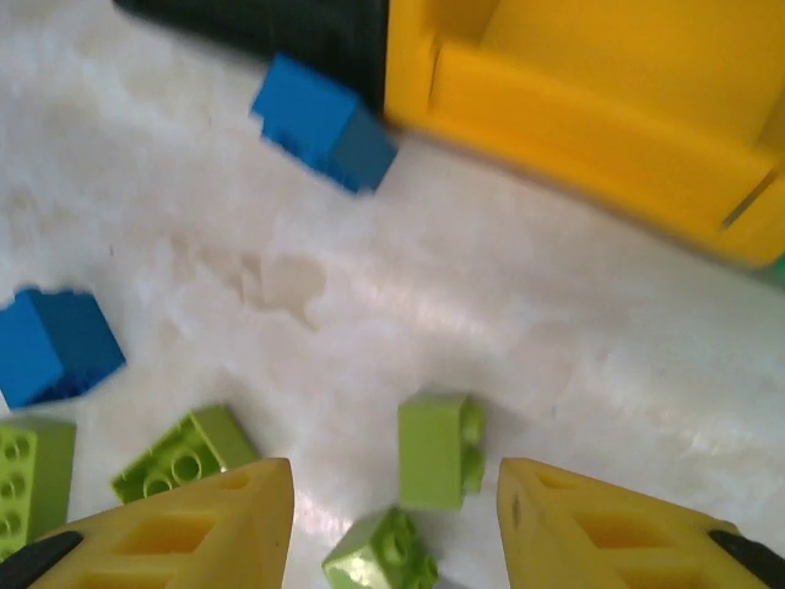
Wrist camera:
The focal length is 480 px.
**left or right: which way does the blue brick seen at [58, 344] go to reach the lime green brick seen at [205, 444]?**
Right

**Moving 30mm along the pointing direction, do the gripper's fingertips overshoot the lime green brick seen at [205, 444]?**
No

**Image-space vertical direction needed to move the lime green brick seen at [205, 444] onto the blue brick seen at [58, 344]: up or down?**
Up

**do the fingertips overshoot the blue brick seen at [58, 344] when the gripper goes 200mm forward?**
Yes

